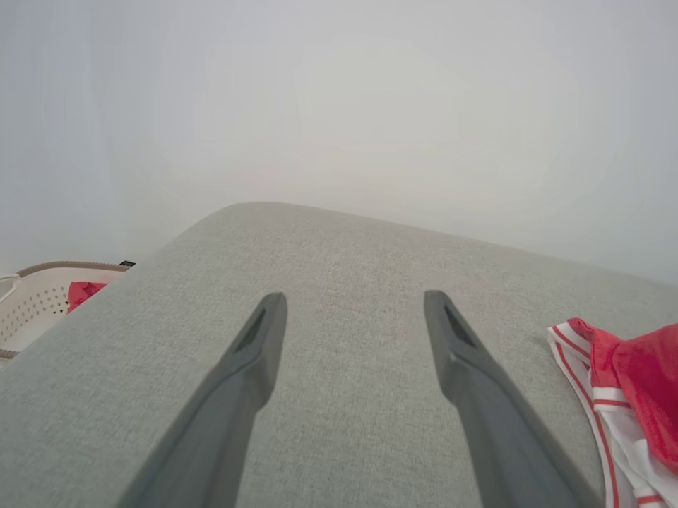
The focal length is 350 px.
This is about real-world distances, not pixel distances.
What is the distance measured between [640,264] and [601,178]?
218 mm

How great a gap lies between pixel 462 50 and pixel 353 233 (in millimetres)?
363

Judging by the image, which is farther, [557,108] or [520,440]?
[557,108]

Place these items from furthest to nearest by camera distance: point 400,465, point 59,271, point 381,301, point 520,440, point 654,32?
point 59,271
point 654,32
point 381,301
point 400,465
point 520,440

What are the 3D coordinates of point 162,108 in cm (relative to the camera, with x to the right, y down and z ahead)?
(-35.1, -29.0, 69.5)

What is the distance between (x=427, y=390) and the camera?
248 millimetres

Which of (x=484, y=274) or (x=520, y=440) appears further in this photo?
(x=484, y=274)

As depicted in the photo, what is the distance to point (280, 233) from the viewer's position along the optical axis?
0.432 m

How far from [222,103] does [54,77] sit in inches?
11.53

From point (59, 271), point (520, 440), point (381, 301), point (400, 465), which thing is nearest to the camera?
point (520, 440)

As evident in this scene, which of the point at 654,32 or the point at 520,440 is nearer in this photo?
the point at 520,440

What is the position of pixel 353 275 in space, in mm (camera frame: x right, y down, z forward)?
(14, 22, 356)

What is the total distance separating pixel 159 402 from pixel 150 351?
0.047 metres

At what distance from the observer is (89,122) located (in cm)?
71.4

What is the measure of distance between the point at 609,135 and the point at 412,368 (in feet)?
1.906

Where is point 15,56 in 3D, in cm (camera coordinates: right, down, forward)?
(-51.9, -31.7, 54.5)

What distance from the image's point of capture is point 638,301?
1.184ft

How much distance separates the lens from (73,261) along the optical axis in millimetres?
715

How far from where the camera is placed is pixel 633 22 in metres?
0.458

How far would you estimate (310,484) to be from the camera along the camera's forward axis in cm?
19.6

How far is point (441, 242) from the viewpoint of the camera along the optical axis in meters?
0.435

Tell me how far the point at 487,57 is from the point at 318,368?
0.545m

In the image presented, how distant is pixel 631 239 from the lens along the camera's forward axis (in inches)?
25.08
